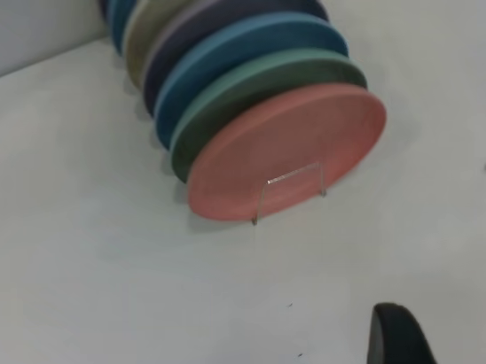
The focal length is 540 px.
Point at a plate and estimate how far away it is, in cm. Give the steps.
Pixel: (327, 126)
Edge pixels: (188, 199), (381, 103)
Span in the image = √((381 − 188)² + (199 − 103)²) = 216 px
Physical span ≈ 19.4 cm
Depth = focal length × physical span ÷ span in the image = 540 × 19.4 ÷ 216 = 48.5 cm
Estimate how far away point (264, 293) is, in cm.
57.3
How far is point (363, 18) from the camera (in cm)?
65.1
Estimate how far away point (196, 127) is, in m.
0.45
